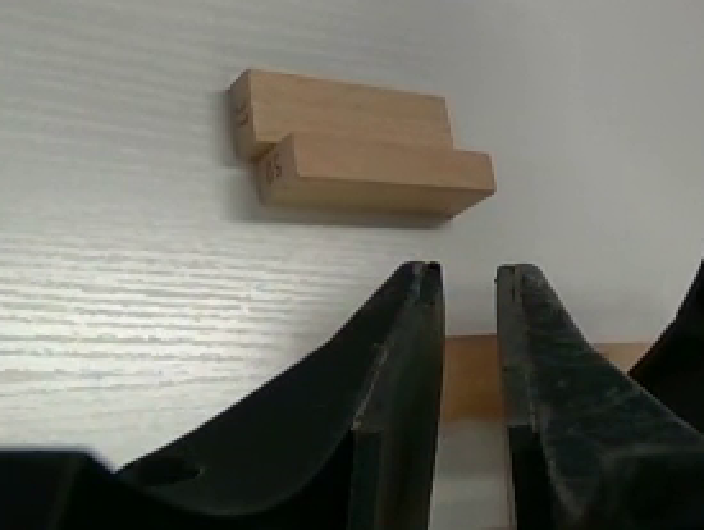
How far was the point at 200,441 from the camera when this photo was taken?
86mm

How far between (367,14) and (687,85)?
17.6 cm

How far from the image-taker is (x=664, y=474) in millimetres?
32

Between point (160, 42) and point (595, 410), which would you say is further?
point (160, 42)

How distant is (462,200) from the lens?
1.110ft

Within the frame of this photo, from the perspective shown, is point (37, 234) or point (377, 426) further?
point (37, 234)

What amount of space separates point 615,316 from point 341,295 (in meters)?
0.119

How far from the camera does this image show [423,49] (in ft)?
1.218

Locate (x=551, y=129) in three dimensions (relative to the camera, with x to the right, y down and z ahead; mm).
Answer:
(80, -54, 392)

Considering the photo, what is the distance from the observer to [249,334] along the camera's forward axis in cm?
30.0

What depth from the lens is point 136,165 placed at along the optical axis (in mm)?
299

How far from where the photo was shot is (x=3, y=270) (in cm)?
27.2

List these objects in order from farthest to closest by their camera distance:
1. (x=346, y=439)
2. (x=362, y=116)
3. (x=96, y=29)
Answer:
(x=362, y=116) → (x=96, y=29) → (x=346, y=439)

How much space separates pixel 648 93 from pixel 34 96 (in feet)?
0.867

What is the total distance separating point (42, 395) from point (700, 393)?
169 millimetres

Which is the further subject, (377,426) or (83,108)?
(83,108)

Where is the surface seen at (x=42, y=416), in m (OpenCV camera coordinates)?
(-0.075, 0.037, 0.266)

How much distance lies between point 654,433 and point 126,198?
0.766 ft

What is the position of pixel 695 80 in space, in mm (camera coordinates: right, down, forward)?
(163, -87, 456)

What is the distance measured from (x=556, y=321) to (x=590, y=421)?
0.030 meters

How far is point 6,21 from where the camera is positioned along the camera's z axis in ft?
0.958

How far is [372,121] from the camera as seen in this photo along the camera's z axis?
1.075 feet

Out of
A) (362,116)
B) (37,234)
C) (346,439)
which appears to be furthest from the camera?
(362,116)
